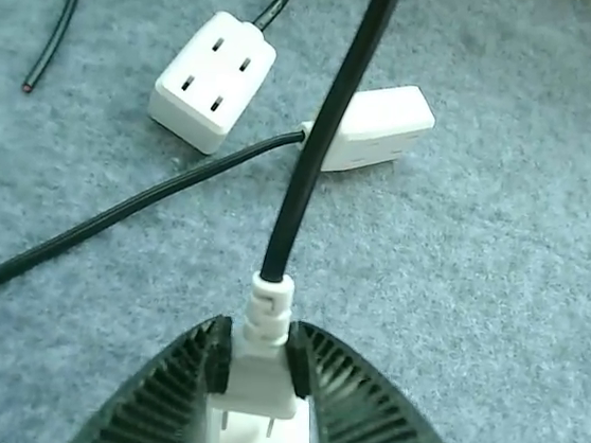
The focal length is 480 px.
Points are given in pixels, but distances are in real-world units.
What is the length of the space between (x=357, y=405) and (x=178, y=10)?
0.560 feet

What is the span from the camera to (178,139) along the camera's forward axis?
0.178 m

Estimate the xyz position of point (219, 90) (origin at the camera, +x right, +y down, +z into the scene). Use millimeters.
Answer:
(-26, -46, 168)

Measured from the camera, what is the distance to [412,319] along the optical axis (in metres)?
0.191

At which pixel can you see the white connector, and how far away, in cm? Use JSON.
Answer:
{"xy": [261, 394], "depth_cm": 11.6}

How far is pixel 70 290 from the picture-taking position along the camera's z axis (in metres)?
0.146

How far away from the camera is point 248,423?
0.129m

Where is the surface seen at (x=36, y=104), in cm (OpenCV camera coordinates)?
(-8.6, -3.9, 16.2)

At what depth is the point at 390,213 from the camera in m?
0.205

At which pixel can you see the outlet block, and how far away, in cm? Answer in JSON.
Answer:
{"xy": [212, 81], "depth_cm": 16.8}

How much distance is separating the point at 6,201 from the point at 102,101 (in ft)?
0.157

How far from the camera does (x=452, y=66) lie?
0.254m

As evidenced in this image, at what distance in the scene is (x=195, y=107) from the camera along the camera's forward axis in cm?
16.3

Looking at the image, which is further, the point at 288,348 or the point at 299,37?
the point at 299,37

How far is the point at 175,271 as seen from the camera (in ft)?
0.528

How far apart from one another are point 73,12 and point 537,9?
273 mm

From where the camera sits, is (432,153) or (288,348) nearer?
(288,348)

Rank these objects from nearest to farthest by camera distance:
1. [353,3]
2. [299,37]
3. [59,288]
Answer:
1. [59,288]
2. [299,37]
3. [353,3]

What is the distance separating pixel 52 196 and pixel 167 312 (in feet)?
0.171
